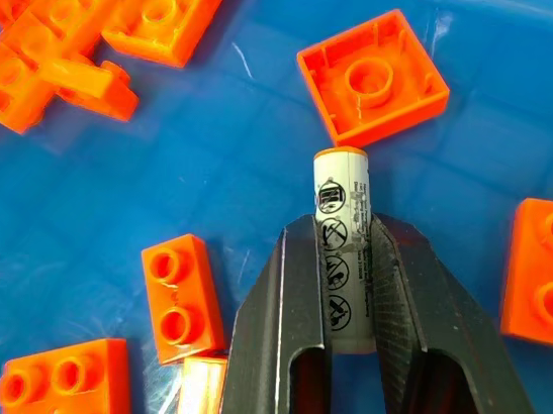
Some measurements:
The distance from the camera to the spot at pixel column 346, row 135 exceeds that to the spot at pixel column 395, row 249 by 0.035 metres.
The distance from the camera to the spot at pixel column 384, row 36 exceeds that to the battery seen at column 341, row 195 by 0.025 metres.
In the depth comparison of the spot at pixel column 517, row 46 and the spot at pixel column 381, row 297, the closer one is the spot at pixel column 381, row 297.
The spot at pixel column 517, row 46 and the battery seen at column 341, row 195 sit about 0.073 metres from each other.
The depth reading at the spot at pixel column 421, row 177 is 0.109 metres.
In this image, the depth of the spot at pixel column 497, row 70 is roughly 0.113 metres.
